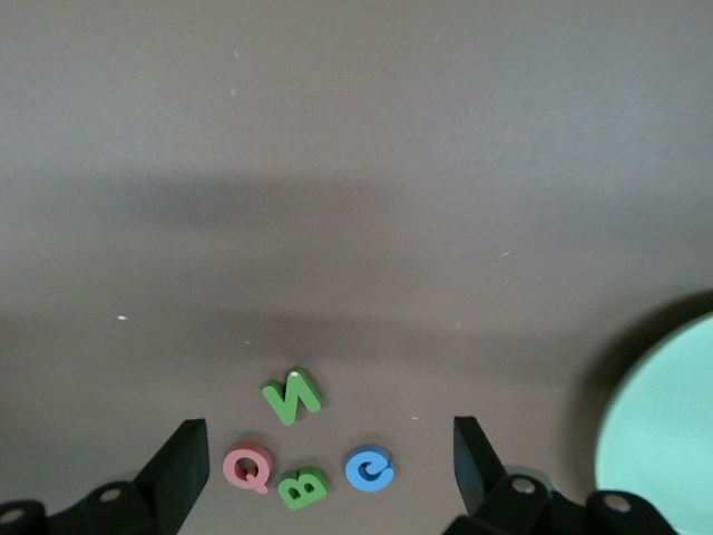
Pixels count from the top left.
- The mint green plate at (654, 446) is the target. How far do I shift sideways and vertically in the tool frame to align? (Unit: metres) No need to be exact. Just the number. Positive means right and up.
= 0.20, -0.07
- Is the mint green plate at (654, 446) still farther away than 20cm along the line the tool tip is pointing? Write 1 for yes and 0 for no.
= 0
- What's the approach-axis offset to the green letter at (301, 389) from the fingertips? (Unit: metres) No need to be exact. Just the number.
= 0.12
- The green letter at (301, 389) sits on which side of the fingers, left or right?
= left
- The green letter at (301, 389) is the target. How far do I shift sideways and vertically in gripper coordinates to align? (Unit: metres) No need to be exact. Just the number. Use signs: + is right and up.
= -0.03, -0.03
